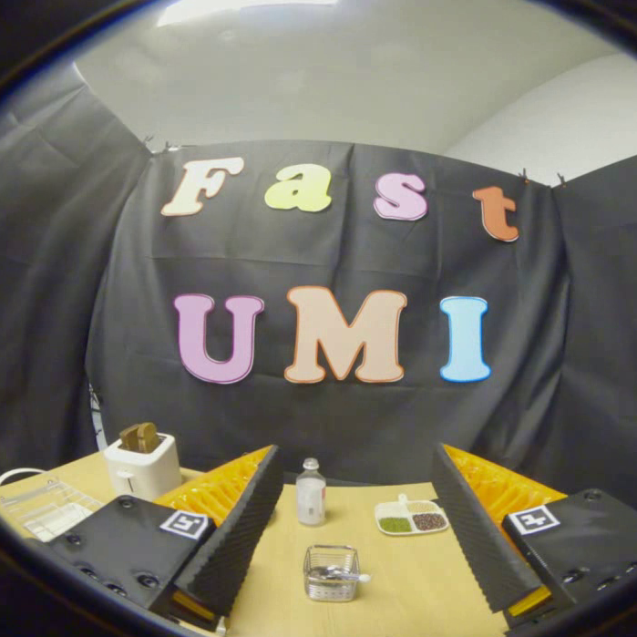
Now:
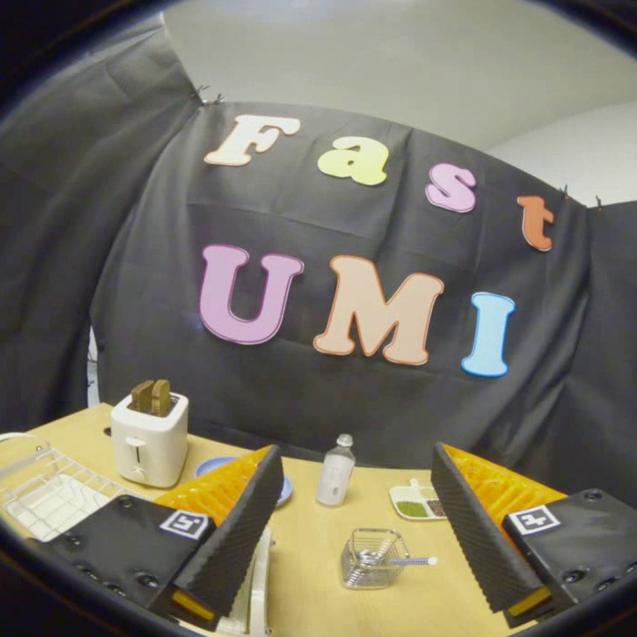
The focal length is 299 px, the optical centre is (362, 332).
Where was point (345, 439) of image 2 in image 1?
[311, 463]
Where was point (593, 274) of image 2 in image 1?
[570, 254]
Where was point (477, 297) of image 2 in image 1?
[445, 303]
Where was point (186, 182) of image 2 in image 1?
[149, 237]
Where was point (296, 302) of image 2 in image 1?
[263, 338]
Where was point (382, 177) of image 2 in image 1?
[327, 201]
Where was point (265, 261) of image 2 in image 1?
[229, 303]
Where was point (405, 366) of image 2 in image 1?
[381, 384]
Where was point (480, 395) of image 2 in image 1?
[466, 401]
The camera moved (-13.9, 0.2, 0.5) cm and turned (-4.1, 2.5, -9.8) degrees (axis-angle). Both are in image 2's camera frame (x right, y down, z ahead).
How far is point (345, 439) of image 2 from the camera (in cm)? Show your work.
In image 1: (311, 463)
Lens distortion: too large to triangulate
Depth by eye ≈ 54.6 cm
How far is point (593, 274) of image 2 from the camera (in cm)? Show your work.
In image 1: (570, 254)
Lens distortion: too large to triangulate
Depth by eye ≈ 101.2 cm
